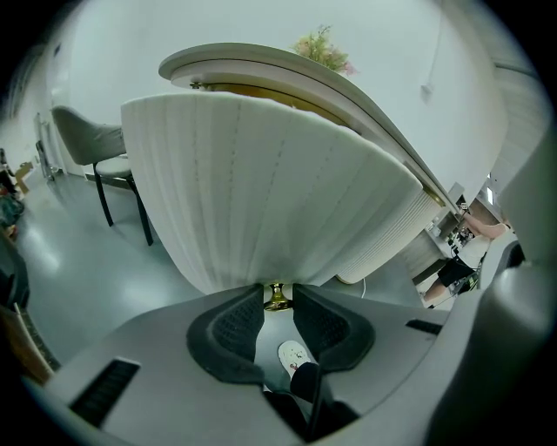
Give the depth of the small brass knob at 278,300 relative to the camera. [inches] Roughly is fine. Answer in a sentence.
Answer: The z-distance from the camera to the small brass knob at 278,300 is 4 in.
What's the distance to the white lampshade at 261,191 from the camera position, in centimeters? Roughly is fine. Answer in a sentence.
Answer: From the viewpoint of this photo, the white lampshade at 261,191 is 6 cm away.
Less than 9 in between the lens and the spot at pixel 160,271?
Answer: No.
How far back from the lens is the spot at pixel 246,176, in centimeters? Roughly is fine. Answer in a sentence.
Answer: The spot at pixel 246,176 appears at a camera distance of 6 cm.
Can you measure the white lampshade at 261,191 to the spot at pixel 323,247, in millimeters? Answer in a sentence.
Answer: The Euclidean distance from the white lampshade at 261,191 to the spot at pixel 323,247 measures 54 mm.
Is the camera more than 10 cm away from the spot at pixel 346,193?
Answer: No.
